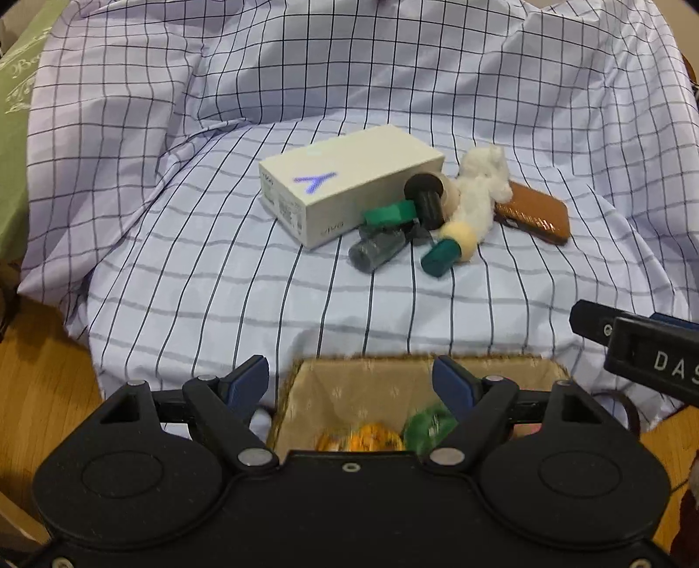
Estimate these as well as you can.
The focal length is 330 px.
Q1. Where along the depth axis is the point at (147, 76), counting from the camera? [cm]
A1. ~31.1 centimetres

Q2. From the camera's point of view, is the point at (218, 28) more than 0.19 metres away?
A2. yep

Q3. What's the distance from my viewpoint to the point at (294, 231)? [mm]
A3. ~294 millimetres

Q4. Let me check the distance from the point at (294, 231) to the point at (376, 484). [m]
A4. ~0.263 metres

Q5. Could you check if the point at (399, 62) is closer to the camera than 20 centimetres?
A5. nope

